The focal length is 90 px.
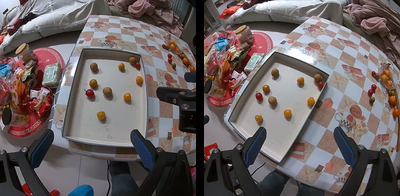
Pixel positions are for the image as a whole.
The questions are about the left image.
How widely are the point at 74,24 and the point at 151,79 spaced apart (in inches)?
43.52

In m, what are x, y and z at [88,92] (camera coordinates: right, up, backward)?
(-0.026, 0.014, -0.251)

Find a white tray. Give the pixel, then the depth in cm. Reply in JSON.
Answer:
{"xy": [76, 90], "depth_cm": 27.7}

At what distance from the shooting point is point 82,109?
0.841 ft

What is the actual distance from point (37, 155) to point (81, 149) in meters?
0.186

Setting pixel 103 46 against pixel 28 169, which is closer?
pixel 28 169

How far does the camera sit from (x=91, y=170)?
2.209ft

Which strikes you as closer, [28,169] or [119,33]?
[28,169]

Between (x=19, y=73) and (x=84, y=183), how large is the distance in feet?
3.671

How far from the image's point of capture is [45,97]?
0.434 m

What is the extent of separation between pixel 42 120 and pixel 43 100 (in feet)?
0.399

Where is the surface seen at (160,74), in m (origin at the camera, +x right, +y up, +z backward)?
(0.244, 0.092, -0.294)

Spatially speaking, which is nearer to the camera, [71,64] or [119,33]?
[71,64]

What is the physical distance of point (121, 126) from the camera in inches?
9.34

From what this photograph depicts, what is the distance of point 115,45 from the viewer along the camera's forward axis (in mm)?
344

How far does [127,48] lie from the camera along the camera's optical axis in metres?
0.337

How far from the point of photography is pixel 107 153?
0.219 meters

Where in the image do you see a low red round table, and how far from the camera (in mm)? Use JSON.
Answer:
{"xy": [42, 64], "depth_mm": 582}

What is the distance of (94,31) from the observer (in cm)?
38.2
